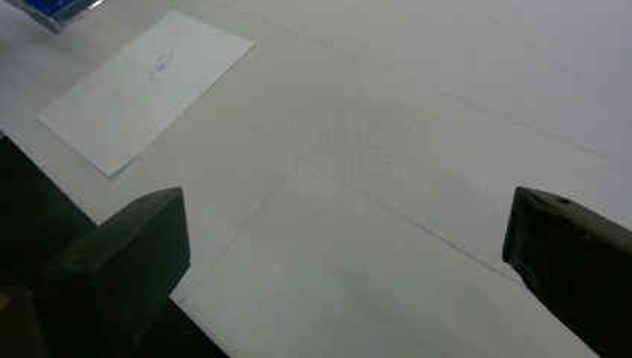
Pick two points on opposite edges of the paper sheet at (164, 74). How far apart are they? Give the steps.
Real size ≈ 14.9 cm
Opposite edges: (72, 147), (222, 30)
Size in the image = √((222 - 72)² + (147 - 30)²) = 190 px
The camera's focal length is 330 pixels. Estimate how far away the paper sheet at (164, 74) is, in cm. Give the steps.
Distance = focal length × real size / size in the image = 330 × 14.9 / 190 = 25.9 cm
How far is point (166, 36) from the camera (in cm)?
28.5
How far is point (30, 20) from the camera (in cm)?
32.5
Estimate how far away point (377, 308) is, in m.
0.16
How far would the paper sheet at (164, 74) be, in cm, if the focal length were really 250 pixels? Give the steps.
Distance = focal length × real size / size in the image = 250 × 14.9 / 190 = 19.6 cm
